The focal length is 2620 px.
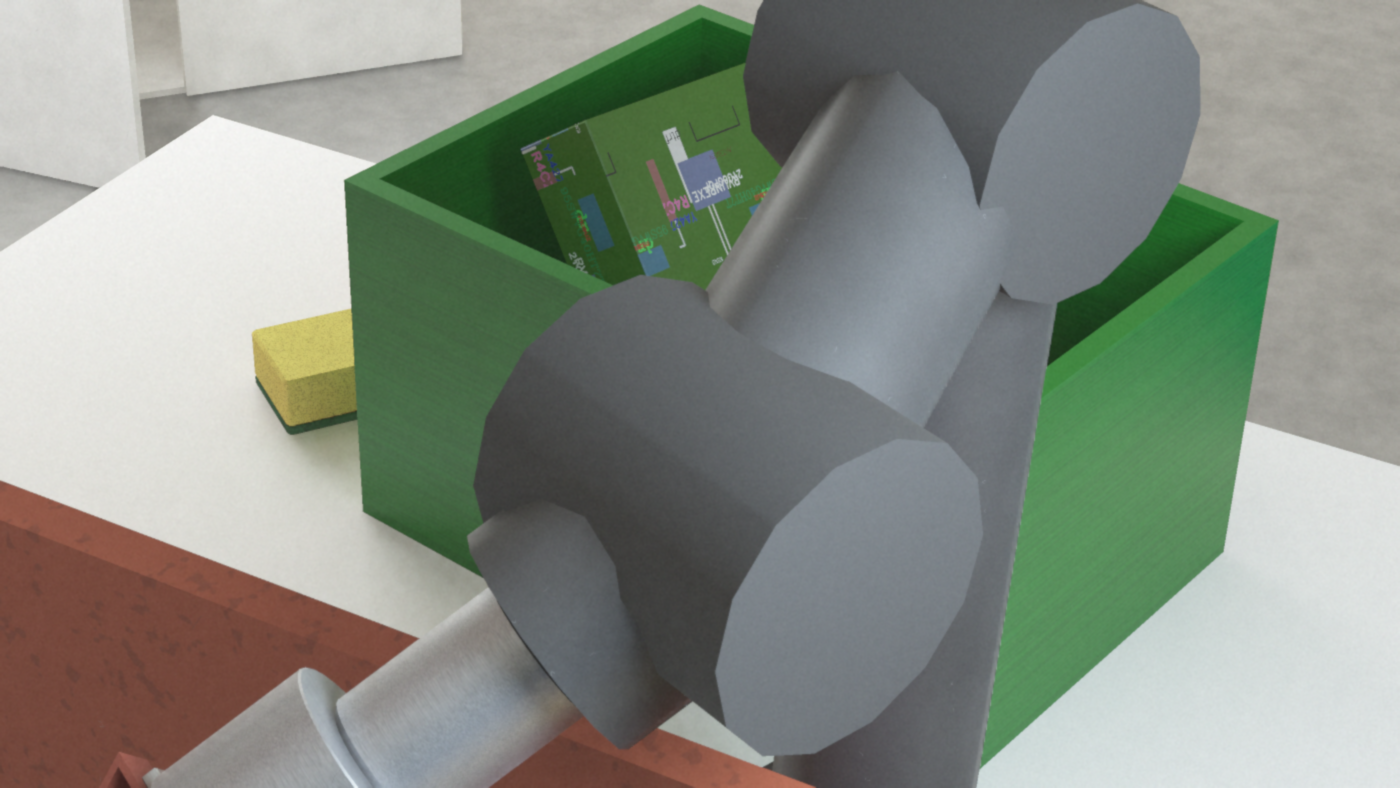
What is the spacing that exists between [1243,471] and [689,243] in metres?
0.39

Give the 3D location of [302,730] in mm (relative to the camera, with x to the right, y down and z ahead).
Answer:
(-121, 102, 795)

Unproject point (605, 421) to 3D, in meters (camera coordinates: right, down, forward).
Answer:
(-0.029, 0.008, 0.791)

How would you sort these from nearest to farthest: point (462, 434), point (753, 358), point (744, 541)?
point (744, 541), point (753, 358), point (462, 434)

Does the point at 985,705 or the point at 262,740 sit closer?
the point at 262,740

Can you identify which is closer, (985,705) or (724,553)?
(724,553)

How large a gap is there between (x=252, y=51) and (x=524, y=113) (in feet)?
6.57

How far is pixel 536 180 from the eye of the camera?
1.43 meters

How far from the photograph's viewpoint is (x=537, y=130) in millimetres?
1500

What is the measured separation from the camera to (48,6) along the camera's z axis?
121.26 inches

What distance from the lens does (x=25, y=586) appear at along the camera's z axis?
996 mm

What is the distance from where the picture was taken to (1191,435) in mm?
1409

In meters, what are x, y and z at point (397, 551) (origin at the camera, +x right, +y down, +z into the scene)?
(-0.173, 0.090, 1.495)

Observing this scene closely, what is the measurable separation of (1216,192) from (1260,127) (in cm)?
19.8

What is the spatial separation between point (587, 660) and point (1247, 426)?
0.92 metres

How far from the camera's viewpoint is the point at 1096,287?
1476 millimetres

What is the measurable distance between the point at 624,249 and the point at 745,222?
0.09 metres

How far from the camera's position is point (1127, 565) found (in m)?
1.41

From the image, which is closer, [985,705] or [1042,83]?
[1042,83]

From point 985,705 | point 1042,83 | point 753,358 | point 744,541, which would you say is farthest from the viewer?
point 985,705

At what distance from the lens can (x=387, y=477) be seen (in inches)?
58.88

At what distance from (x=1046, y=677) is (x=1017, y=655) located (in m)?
0.05

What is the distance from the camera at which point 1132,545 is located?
140.1 centimetres
